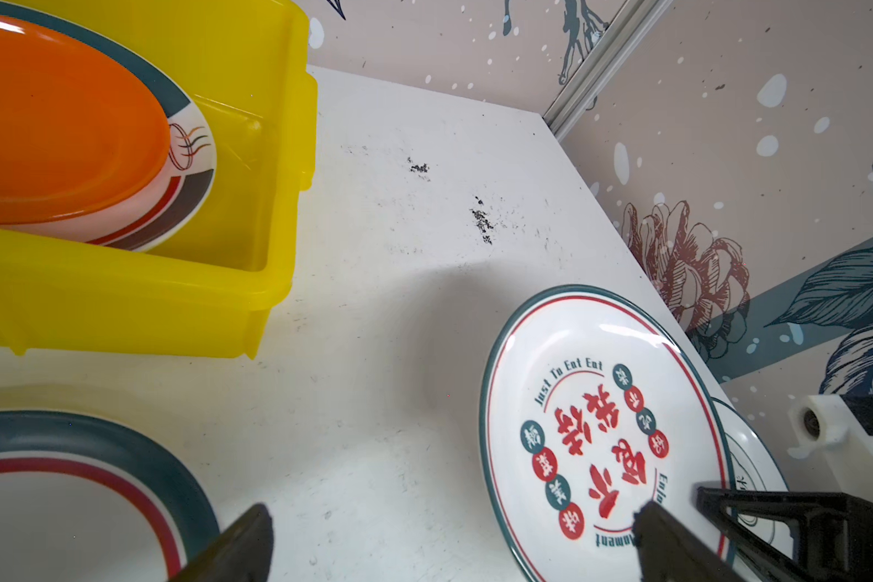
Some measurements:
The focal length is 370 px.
**Question:** How far the fingers are from the teal-and-red-rimmed plate at <39, 501>? Round it. Say it as you would aloud.
**Answer:** nineteen centimetres

**Question:** The gripper tips — how far from the yellow plastic bin at <96, 305>? Round it. Say it as you would aloud.
**Answer:** eighteen centimetres

**Question:** how should u move the fingers to reach the orange plate at <39, 128> (side, height, depth)
Round it. Say it as you would aloud.
**Answer:** twenty-four centimetres left / eight centimetres up / eighteen centimetres forward

